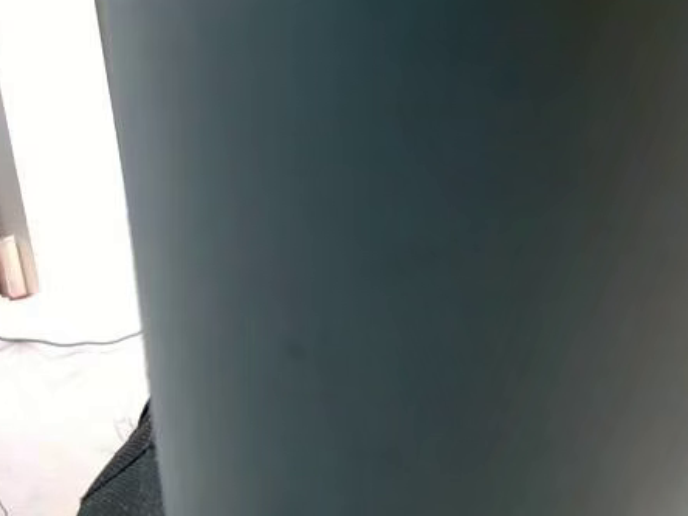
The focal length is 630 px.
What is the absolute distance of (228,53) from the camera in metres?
0.043

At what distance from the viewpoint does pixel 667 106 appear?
0.142 ft

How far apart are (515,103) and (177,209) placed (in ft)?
0.081

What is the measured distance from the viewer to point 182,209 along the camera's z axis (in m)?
0.047

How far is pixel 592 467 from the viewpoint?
51mm

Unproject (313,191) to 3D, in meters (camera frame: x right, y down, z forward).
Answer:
(-0.002, -0.005, 0.044)

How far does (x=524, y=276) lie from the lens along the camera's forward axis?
0.149 ft

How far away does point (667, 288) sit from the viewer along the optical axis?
4.8 cm

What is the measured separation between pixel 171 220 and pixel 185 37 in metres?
0.013

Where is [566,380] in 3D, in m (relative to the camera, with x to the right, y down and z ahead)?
(0.017, 0.009, 0.048)

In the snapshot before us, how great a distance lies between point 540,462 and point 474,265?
17mm

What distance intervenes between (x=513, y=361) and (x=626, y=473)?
0.015m

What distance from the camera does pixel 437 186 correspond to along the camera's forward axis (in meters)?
0.043

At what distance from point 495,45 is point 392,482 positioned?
33 millimetres

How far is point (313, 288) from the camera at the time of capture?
45 millimetres

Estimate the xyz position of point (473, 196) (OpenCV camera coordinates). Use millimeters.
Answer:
(8, -4, 43)

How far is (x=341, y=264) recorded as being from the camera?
0.045 meters
